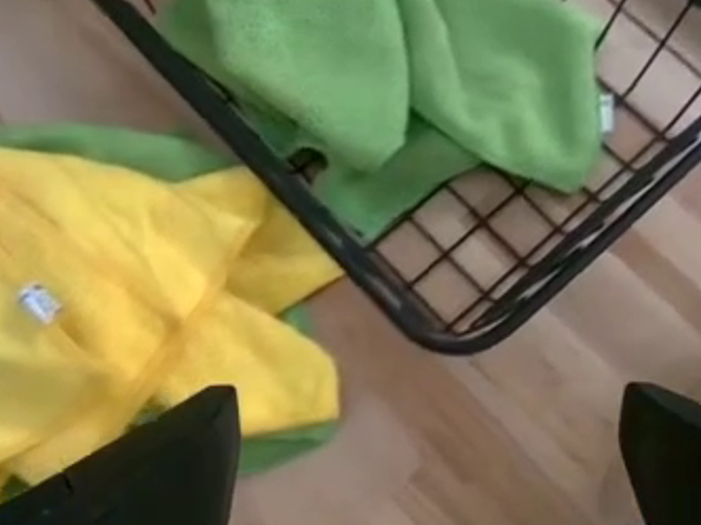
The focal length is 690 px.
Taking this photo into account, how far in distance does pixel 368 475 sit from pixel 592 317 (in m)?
0.134

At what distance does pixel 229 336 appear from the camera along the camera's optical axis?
0.313m

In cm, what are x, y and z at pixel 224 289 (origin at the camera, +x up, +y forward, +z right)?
(-1.3, 32.3, -5.8)

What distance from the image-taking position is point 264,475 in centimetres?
32.2

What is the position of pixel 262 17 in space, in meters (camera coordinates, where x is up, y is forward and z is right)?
(0.117, 0.335, -0.041)

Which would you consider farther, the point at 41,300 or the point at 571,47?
the point at 571,47

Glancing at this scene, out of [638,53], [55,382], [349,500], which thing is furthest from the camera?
[638,53]

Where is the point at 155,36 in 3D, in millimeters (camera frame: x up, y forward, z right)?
(82, 255, -71)

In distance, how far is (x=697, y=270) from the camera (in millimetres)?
340

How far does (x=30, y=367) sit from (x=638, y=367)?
273 millimetres

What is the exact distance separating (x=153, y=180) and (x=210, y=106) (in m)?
0.096

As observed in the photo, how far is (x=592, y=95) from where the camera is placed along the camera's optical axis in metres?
0.348

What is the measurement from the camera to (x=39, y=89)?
399 millimetres

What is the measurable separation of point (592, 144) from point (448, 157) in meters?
0.072

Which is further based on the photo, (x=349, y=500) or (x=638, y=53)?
(x=638, y=53)

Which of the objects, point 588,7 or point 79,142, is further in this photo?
point 588,7

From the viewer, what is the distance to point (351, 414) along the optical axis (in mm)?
328

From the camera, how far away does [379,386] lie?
332 millimetres

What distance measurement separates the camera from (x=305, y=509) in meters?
0.316

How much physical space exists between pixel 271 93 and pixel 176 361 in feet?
0.427

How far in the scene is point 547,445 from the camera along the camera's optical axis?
1.042 feet

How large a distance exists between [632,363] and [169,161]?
24.7 cm

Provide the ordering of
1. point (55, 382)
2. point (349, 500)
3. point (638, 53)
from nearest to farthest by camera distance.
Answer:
point (55, 382), point (349, 500), point (638, 53)
